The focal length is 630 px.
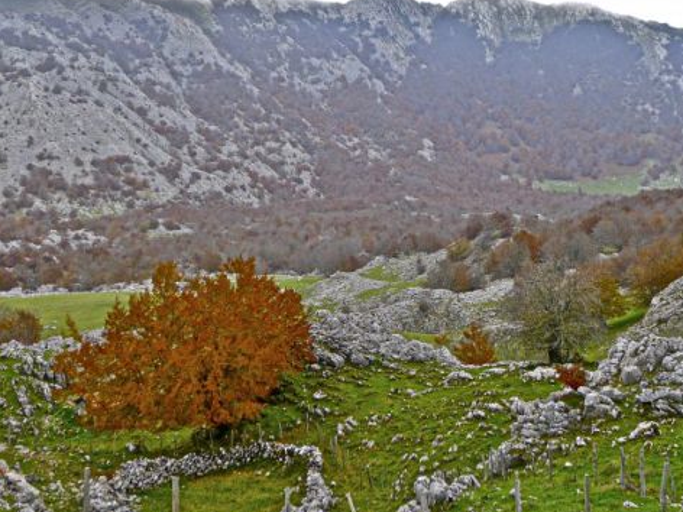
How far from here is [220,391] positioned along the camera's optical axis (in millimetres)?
39112

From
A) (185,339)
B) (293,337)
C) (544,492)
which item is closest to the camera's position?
(544,492)

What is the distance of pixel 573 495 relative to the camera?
83.9ft

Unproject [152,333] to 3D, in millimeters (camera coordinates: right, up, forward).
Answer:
(-11645, -4845, 40015)

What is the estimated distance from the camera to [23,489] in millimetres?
29447

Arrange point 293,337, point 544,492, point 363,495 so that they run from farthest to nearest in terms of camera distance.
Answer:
point 293,337, point 363,495, point 544,492

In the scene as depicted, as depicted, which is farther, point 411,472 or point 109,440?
point 109,440

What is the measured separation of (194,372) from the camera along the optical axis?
126ft

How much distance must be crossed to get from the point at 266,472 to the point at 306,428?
507cm

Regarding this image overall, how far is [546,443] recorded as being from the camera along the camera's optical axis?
105 feet

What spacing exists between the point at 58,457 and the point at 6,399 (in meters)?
7.84

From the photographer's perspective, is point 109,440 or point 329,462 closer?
point 329,462

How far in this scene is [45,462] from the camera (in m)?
38.7

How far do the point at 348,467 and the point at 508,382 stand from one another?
13.2 m

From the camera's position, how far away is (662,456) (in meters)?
27.9

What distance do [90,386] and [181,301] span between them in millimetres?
7648

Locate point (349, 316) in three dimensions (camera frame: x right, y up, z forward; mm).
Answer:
(829, -5941, 61921)

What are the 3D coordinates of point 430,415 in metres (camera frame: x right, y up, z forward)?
(5.63, -10.12, 39.21)

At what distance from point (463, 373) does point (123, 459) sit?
24025 millimetres

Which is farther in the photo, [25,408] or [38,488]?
[25,408]

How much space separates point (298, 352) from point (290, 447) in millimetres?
11455

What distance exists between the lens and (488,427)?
35.0 metres

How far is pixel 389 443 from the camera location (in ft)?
121
